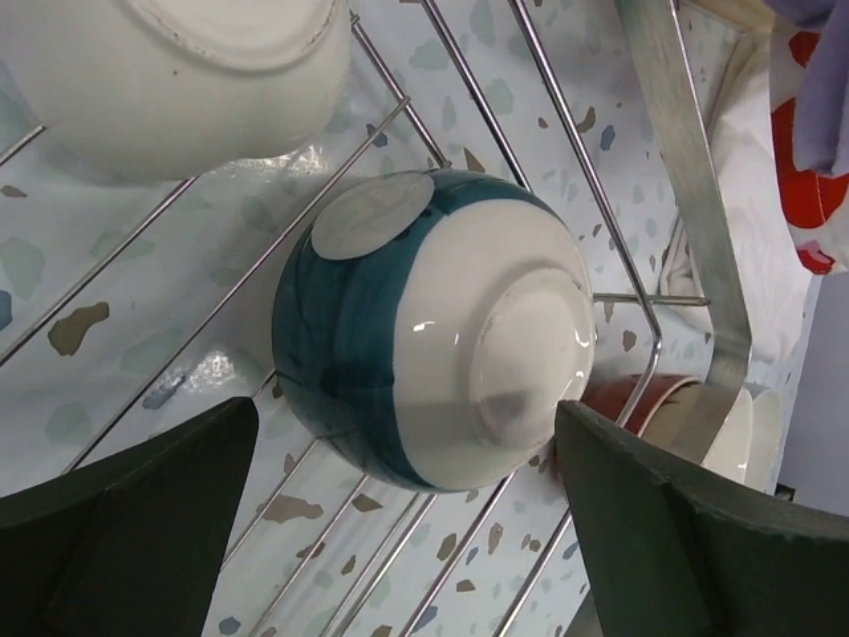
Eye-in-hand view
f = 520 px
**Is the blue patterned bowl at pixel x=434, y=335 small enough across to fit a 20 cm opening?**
yes

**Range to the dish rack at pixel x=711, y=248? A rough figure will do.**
17 cm

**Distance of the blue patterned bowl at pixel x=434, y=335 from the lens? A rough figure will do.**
13 cm

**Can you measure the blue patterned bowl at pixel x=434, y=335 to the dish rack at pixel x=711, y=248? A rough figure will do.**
10 cm

